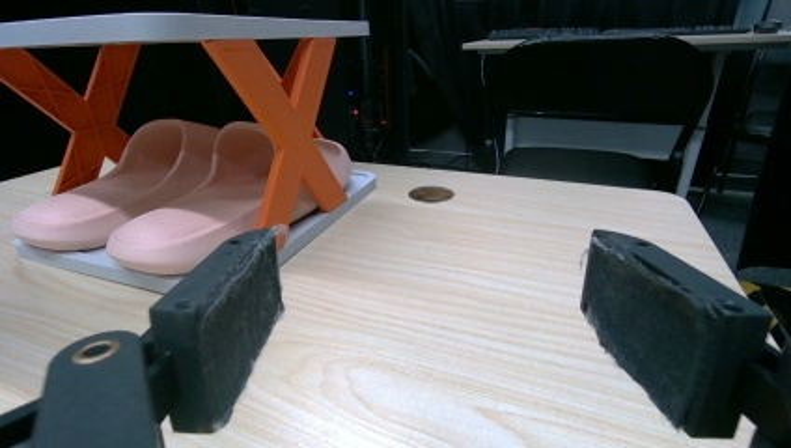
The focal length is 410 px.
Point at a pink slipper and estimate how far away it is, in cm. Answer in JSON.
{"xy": [69, 221], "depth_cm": 31.1}
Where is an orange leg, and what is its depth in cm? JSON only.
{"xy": [86, 114], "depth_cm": 38.5}
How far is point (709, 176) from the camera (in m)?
1.82
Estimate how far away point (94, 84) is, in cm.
38.2
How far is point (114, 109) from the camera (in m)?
0.40
